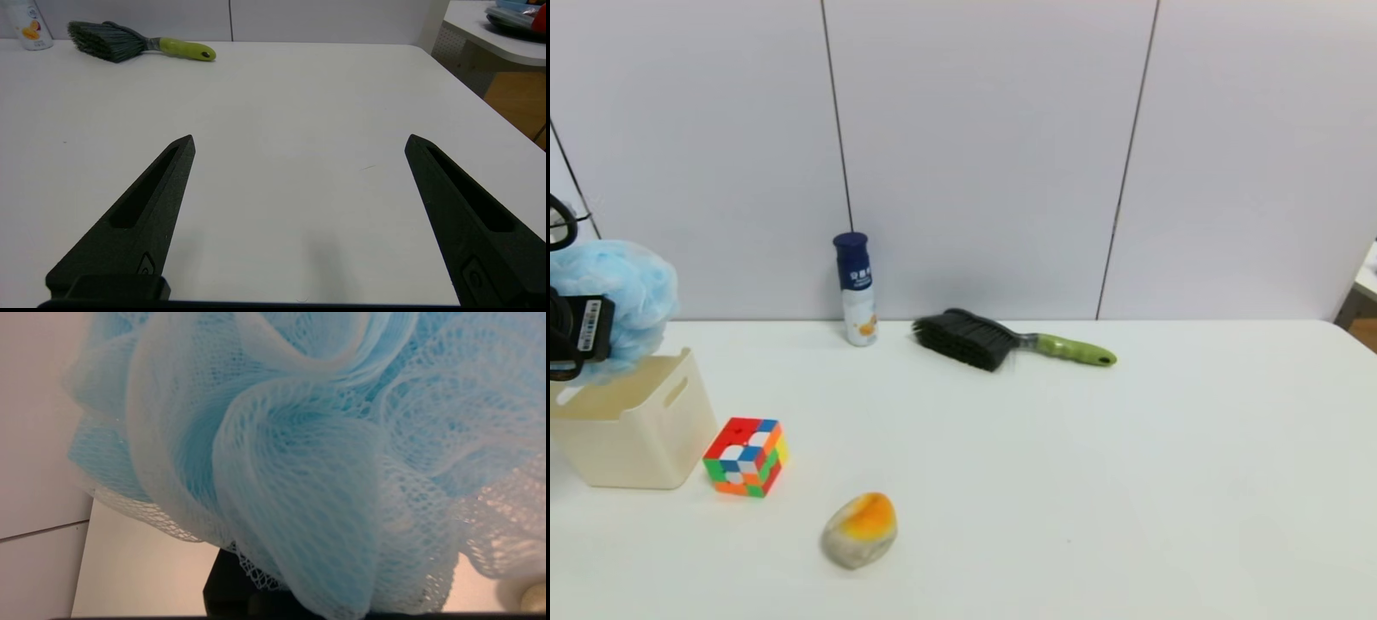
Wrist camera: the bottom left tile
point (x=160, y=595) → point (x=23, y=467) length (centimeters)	17.8
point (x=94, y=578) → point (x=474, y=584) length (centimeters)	40.0
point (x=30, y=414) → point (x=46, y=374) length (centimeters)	3.8
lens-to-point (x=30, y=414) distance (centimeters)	22.4
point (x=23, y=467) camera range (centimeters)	22.7
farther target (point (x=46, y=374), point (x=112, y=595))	point (x=112, y=595)
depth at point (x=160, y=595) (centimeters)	29.8
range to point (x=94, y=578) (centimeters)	30.6
